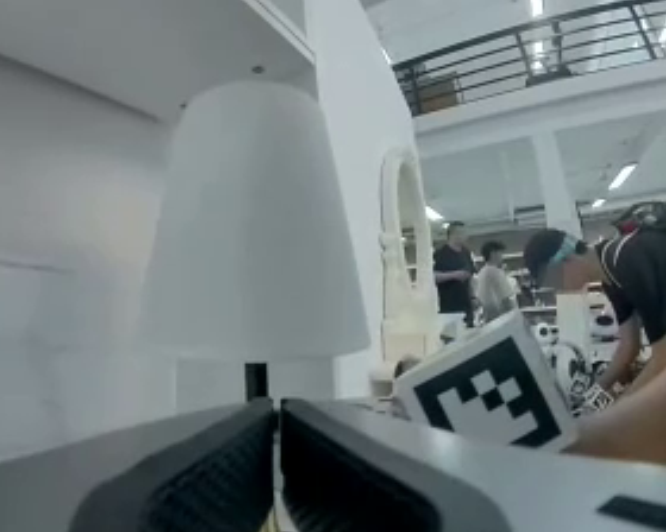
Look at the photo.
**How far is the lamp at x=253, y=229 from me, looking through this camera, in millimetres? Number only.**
182

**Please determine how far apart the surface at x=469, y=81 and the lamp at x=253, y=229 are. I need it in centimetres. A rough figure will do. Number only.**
466

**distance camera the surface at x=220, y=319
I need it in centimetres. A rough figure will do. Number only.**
17

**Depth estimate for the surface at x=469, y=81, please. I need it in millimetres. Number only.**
3928

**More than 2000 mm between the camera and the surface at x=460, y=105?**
yes

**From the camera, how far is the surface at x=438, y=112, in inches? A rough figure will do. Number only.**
147

